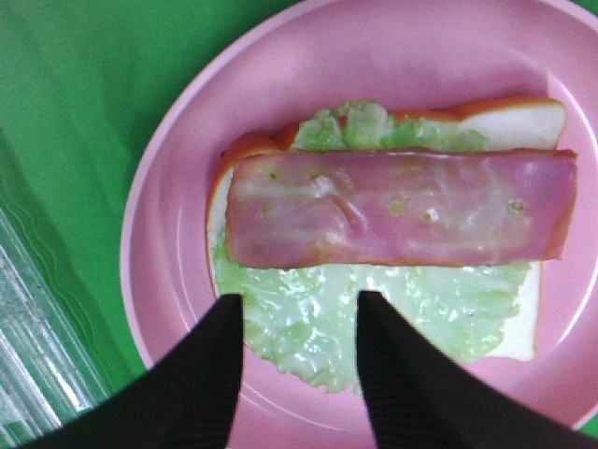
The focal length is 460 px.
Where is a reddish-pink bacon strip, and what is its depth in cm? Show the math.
Position in the image: (414, 206)
Opposite edges: (227, 210), (571, 206)
Span in the image = sqrt((571 - 227)^2 + (210 - 206)^2) = 344 px
Actual span ≈ 12.0 cm
Distance = focal length * actual span / span in the image = 460 * 12.0 / 344 = 16.0 cm
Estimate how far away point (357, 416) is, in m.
0.212
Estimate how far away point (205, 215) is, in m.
0.179
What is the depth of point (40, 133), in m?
0.179
